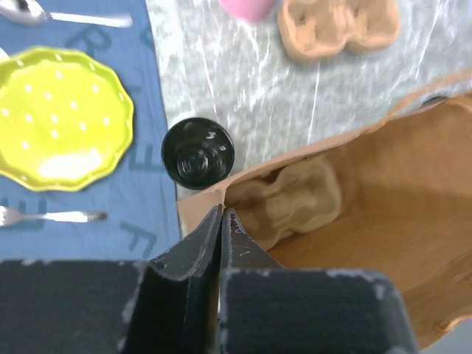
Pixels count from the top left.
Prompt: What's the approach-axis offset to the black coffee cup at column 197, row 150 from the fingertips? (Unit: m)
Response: The gripper's remaining advance to be level with the black coffee cup at column 197, row 150 is 0.23 m.

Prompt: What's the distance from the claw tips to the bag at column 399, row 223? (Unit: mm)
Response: The straight-line distance between the gripper tips and the bag at column 399, row 223 is 288 mm.

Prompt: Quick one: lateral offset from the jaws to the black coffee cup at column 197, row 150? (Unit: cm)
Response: Relative to the jaws, the side-to-side position of the black coffee cup at column 197, row 150 is 5 cm to the left.

